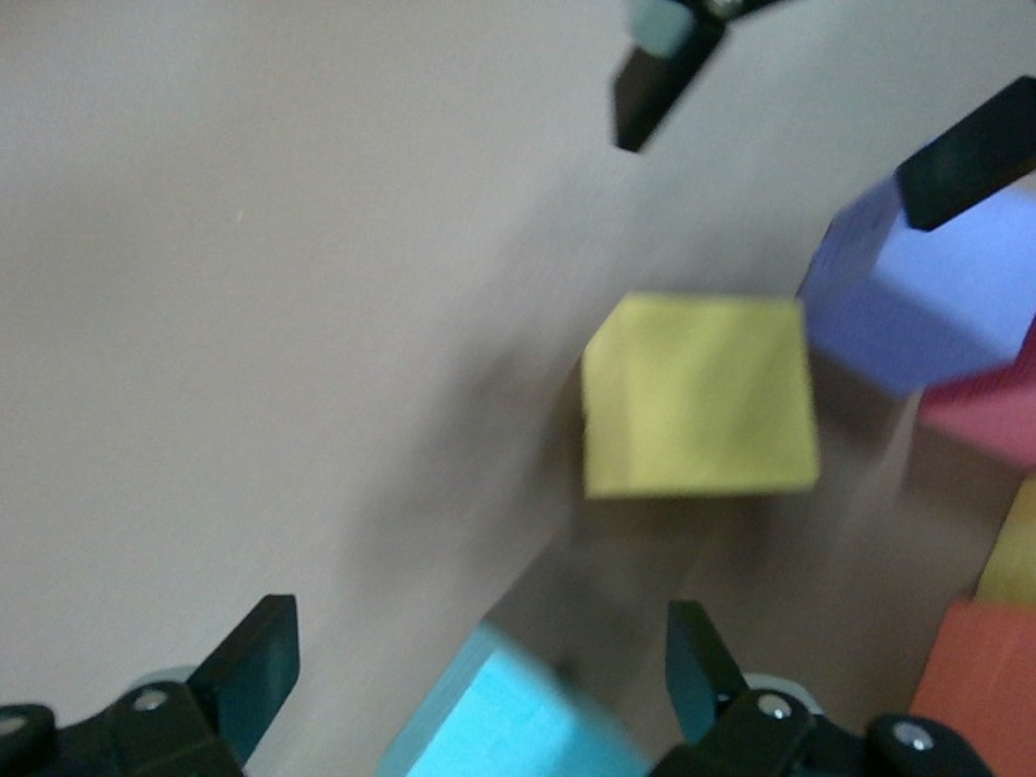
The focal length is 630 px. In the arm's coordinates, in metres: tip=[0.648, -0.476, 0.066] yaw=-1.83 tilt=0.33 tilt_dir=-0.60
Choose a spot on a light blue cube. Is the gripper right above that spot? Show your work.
Light blue cube: at (510, 722)
Where the gripper would land: (474, 604)
Offset right in the picture ≈ 0.008 m
Offset up in the picture ≈ -0.027 m
Picture right, in the arm's axes = (cos(yaw), sin(yaw)) = (cos(-1.83), sin(-1.83)) = (-0.256, -0.967)
Picture up, in the arm's axes = (-sin(yaw), cos(yaw)) = (0.967, -0.256)
Move = offset right × picture right + offset up × picture up = 0.008 × (-0.256, -0.967) + (-0.027) × (0.967, -0.256) = (-0.028, -0.001) m
Goal = tip + move = (0.648, -0.476) + (-0.028, -0.001) = (0.620, -0.477) m
Length of the move = √((-0.028)² + (-0.001)²) = 0.028 m
Lined up (within 0.02 m)? 0.028 ≥ 0.02, so no
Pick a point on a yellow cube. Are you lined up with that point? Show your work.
Yellow cube: at (700, 394)
Where the gripper would land: (474, 604)
Offset right in the picture ≈ 0.067 m
Offset up in the picture ≈ 0.066 m
Picture right, in the arm's axes = (cos(yaw), sin(yaw)) = (cos(-1.83), sin(-1.83)) = (-0.256, -0.967)
Picture up, in the arm's axes = (-sin(yaw), cos(yaw)) = (0.967, -0.256)
Move = offset right × picture right + offset up × picture up = 0.067 × (-0.256, -0.967) + 0.066 × (0.967, -0.256) = (0.047, -0.082) m
Goal = tip + move = (0.648, -0.476) + (0.047, -0.082) = (0.695, -0.558) m
Length of the move = √(0.047² + (-0.082)²) = 0.095 m
Lined up (within 0.02 m)? 0.095 ≥ 0.02, so no
